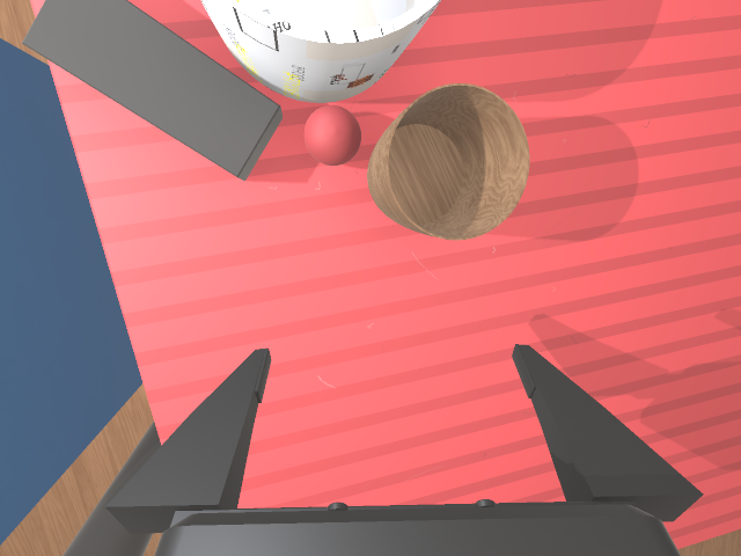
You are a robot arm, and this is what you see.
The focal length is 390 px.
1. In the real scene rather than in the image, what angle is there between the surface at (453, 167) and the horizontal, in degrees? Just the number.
0
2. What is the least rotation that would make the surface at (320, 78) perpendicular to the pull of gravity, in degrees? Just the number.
89
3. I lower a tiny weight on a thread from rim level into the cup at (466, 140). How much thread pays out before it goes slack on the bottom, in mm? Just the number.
73
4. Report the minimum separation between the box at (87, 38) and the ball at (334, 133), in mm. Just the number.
15
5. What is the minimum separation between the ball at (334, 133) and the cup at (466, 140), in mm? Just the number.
9
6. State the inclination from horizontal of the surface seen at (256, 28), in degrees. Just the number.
90
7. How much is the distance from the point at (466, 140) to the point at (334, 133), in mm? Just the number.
86
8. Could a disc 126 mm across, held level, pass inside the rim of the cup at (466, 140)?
No
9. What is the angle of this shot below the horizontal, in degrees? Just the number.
76
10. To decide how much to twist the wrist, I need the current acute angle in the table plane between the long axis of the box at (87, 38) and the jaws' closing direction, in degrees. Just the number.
33
